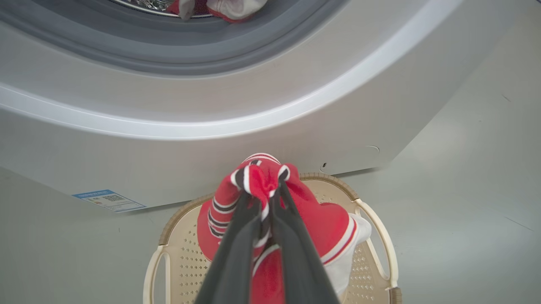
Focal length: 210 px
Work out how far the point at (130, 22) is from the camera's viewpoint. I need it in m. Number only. 0.165
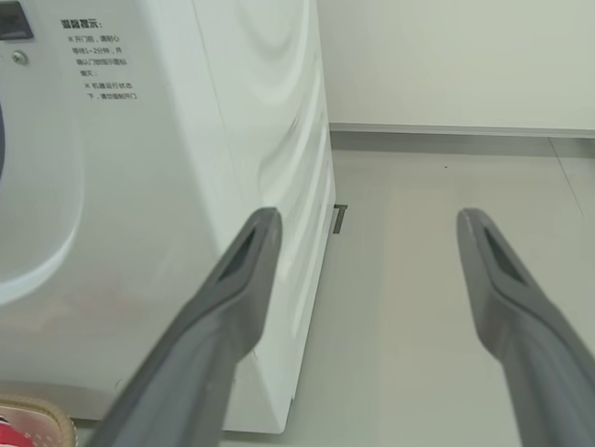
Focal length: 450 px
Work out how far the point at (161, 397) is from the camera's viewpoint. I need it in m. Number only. 0.066
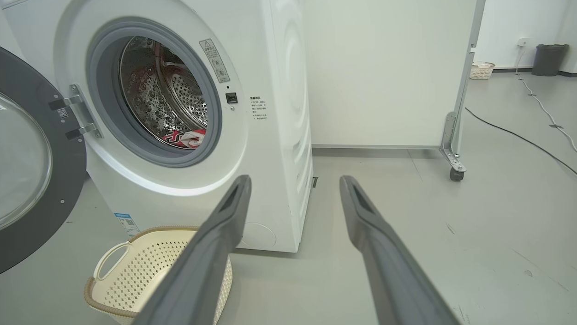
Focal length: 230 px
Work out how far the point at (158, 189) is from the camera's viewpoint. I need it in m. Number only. 0.606
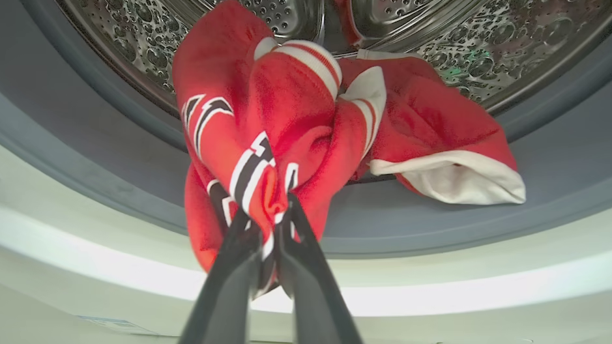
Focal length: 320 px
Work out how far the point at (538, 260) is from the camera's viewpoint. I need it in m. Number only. 0.203
